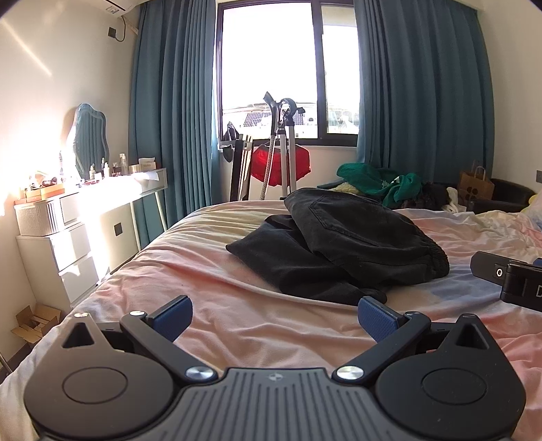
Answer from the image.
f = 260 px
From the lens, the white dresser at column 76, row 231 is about 0.97 meters away.
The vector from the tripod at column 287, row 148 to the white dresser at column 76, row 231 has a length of 1.23 meters.
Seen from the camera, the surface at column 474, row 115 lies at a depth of 1.54 meters.
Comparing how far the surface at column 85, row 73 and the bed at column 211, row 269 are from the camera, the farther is the surface at column 85, row 73.
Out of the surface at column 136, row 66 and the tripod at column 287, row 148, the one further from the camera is the surface at column 136, row 66.
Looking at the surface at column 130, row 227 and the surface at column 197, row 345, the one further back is the surface at column 130, row 227.
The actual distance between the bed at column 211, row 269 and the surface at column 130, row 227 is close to 1.86 meters.
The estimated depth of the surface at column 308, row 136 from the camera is 2.02 meters.
